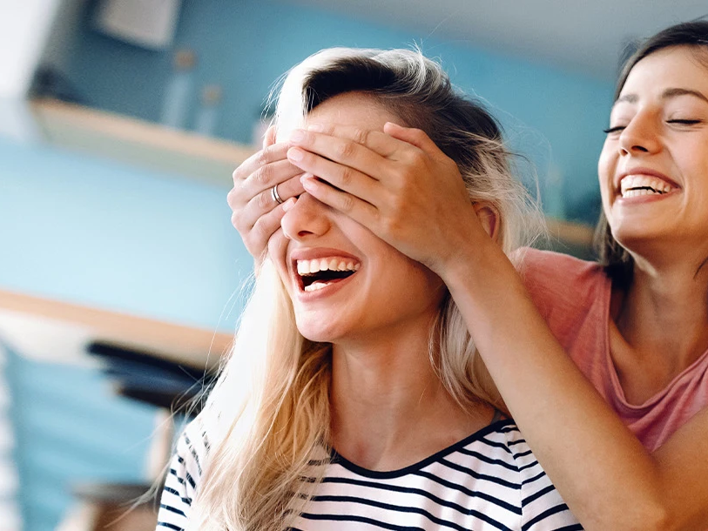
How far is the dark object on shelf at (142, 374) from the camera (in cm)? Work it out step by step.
Endpoints: (84, 349), (212, 386)
Actual size ≈ 20.4 cm
Size in pixels = √((212 - 84)² + (386 - 349)²) = 133 px
Focal length ≈ 1140 px
Distance from the camera = focal length · actual size / size in pixels = 1140 · 20.4 / 133 = 174.9 cm
